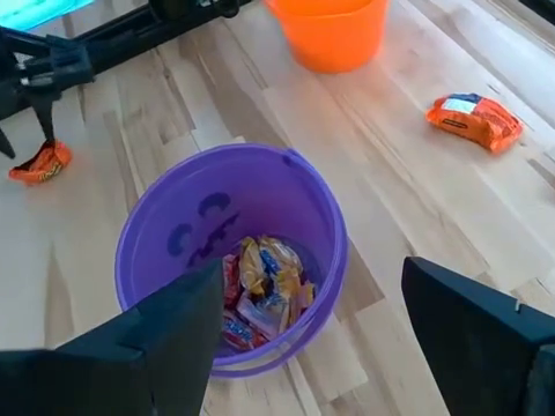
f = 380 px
1. How far does the camera sit from point (417, 338)?
About 97 millimetres.
2. What's the range from the camera to point (64, 165)?
About 455 millimetres.
3. Please compare point (288, 302) and point (47, 114) and say which is nearer to the camera.
Point (288, 302).
4. How far from the camera would you say point (228, 282) is?
About 326 millimetres.
5. What depth does the camera see point (430, 318) at?
About 89 millimetres.
6. What distance is point (365, 301) from the camera at?
About 312 millimetres.
7. Work out how far point (430, 318) is from point (47, 114).
About 434 millimetres.
